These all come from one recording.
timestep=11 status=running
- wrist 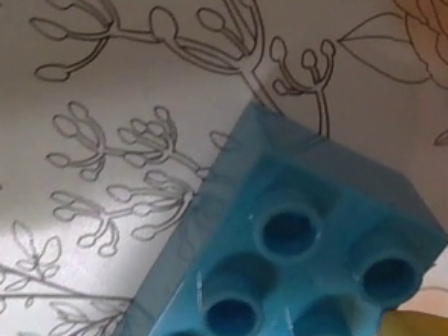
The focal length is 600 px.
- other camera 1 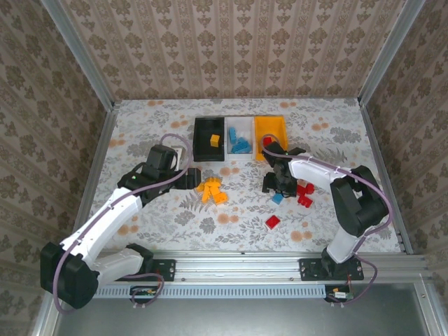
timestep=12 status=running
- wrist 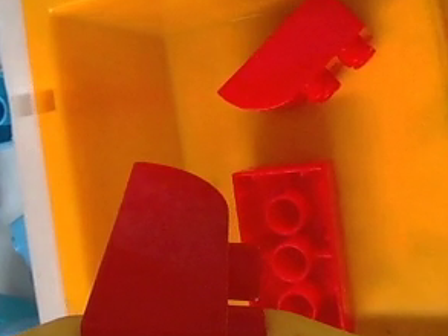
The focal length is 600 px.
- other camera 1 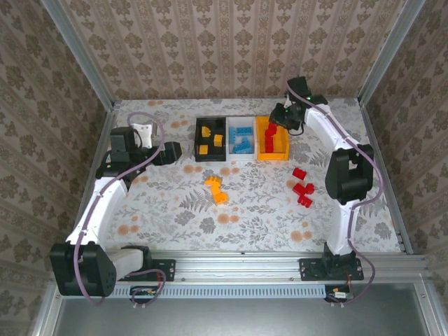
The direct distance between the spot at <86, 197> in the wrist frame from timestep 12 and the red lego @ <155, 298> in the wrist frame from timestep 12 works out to 10 cm.
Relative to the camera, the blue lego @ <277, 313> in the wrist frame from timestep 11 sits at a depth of 9 cm.
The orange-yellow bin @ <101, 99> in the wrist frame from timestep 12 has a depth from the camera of 19 cm.
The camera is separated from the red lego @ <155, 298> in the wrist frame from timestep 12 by 8 cm.
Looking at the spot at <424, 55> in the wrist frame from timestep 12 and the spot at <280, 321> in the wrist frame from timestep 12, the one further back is the spot at <424, 55> in the wrist frame from timestep 12.
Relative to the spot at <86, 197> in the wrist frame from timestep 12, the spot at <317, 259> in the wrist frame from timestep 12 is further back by 3 cm.
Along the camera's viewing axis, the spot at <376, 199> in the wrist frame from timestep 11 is 9 cm out.
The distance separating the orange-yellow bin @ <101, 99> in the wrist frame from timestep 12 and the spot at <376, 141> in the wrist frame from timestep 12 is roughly 10 cm.
